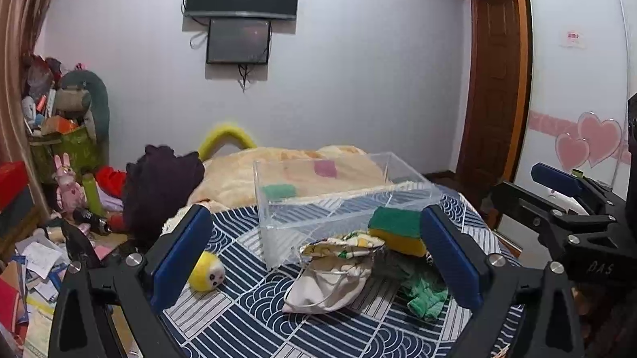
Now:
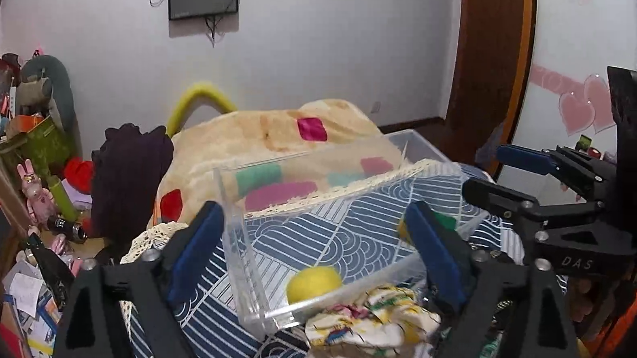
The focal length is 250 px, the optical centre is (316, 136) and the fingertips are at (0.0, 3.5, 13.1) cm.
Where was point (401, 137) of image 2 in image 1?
[382, 157]
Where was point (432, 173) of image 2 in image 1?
[410, 188]
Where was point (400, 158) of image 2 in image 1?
[384, 176]
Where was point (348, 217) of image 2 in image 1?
[340, 207]
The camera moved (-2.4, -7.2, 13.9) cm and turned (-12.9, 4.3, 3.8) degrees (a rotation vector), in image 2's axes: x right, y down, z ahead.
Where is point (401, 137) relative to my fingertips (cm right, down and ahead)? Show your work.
In image 1: (382, 157)
Lens distortion: small
With the camera's turn undone = (382, 157) rotated by (12.9, -4.3, -3.8) degrees = (362, 97)
Parallax in y = 97 - 137 = -40 px
Pixels from centre = 97 - 136 = -39 px
Depth = (focal length * move down - pixels from centre * move ahead) / parallax = (250 * (-7.2) - (-39) * 13.9) / (-40) = (-1800 - (-542.1)) / (-40) = -1257.9 / (-40) = 31.4 cm
Right of the camera ≈ 11.3 cm
Down from the camera ≈ 0.1 cm
Offset = (right, down, depth) - fingertips = (11.3, 0.1, 31.4) - (0.0, 3.5, 13.1) = (11.3, -3.4, 18.3) cm
Between the fingers? no
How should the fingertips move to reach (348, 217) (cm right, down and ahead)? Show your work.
In image 1: (340, 207)
Lens distortion: small
With the camera's turn undone = (340, 207) rotated by (12.9, -4.3, -3.8) degrees = (323, 148)
Parallax in y = 148 - 217 = -69 px
Pixels from centre = 148 - 136 = 12 px
Depth = (focal length * move down - pixels from centre * move ahead) / parallax = (250 * (-7.2) - 12 * 13.9) / (-69) = (-1800 - 166.8) / (-69) = -1966.8 / (-69) = 28.5 cm
Right of the camera ≈ 3.9 cm
Down from the camera ≈ 9.6 cm
Offset = (right, down, depth) - fingertips = (3.9, 9.6, 28.5) - (0.0, 3.5, 13.1) = (3.9, 6.1, 15.4) cm
Between the fingers? no
